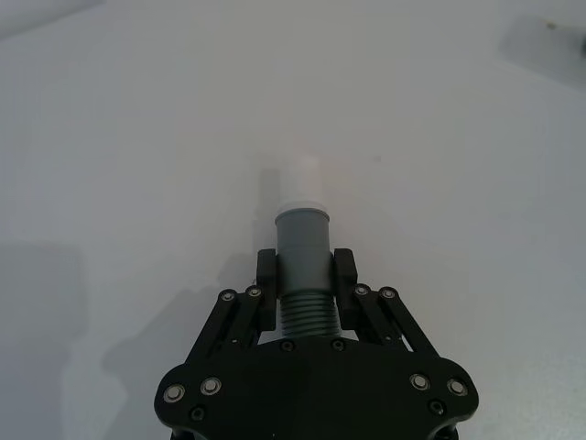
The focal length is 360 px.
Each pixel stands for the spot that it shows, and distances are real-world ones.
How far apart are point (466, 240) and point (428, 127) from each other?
7.1cm

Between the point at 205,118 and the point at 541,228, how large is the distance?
200 millimetres

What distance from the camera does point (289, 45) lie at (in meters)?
0.235

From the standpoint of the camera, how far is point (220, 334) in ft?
0.420

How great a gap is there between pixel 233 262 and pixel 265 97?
10.4 cm

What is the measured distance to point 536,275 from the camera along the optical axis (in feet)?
0.597

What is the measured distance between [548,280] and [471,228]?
0.045 m

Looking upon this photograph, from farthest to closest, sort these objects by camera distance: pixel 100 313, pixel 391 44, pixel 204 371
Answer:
pixel 391 44, pixel 100 313, pixel 204 371

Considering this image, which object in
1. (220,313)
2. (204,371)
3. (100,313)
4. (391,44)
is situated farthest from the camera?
(391,44)

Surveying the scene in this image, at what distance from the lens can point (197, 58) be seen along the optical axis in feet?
0.771

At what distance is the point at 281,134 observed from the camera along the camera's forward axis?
0.212 m

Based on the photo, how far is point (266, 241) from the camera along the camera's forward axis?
192mm

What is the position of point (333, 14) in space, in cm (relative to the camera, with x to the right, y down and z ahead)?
(2.8, -14.1, 24.4)

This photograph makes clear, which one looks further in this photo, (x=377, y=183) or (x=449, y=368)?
(x=377, y=183)

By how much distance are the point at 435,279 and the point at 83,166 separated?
7.98 inches

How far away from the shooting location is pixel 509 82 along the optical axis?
227 millimetres

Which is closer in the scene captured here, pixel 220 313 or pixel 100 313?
pixel 220 313

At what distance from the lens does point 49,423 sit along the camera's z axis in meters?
0.159

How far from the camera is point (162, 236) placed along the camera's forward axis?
192 mm

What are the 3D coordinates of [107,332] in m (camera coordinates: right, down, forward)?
(-0.090, 0.054, 0.174)

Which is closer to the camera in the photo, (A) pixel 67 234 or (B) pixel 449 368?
(B) pixel 449 368

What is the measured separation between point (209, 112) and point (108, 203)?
0.259 feet

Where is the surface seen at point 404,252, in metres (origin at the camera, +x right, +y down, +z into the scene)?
(0.058, 0.016, 0.185)
